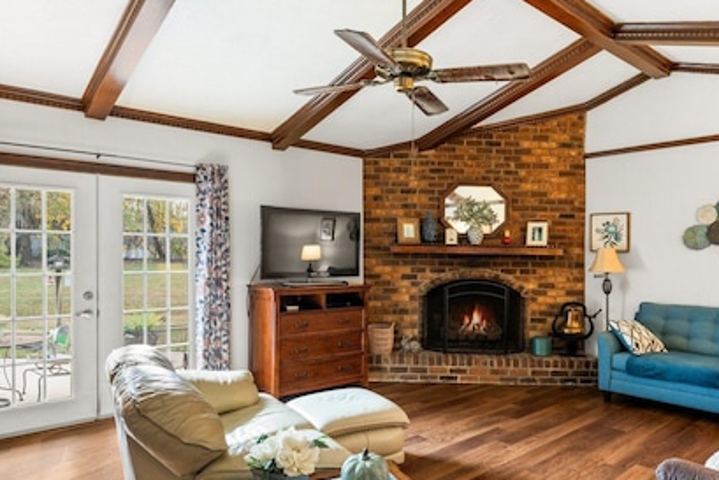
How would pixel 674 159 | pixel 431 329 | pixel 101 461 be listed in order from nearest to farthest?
pixel 101 461 < pixel 674 159 < pixel 431 329

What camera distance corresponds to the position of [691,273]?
455 cm

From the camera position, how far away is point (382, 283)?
18.5 feet

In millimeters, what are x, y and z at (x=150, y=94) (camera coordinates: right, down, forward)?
(-1571, -1100, 4029)

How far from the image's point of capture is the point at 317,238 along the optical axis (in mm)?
5143

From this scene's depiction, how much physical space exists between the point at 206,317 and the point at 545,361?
10.9ft

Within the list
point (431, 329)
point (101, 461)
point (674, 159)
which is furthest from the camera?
point (431, 329)

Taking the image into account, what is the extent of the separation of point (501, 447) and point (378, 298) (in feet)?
8.21

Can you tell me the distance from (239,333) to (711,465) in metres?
3.83

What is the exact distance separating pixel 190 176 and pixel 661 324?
4.55m

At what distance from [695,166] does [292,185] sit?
3956 mm

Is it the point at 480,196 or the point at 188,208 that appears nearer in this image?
the point at 188,208

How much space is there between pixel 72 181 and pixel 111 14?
1579 mm

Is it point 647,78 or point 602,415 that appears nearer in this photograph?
point 602,415

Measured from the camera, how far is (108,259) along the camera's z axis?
4197 mm

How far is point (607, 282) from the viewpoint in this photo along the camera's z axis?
194 inches

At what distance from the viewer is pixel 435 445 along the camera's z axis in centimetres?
344

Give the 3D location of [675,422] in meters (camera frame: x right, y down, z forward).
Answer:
(2.55, 1.47, 3.78)

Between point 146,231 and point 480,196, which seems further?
point 480,196

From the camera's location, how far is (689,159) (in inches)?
183

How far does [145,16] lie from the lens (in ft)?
9.41

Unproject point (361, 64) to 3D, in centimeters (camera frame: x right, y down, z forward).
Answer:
(3, -126, 370)

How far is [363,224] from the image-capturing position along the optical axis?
5.73 metres
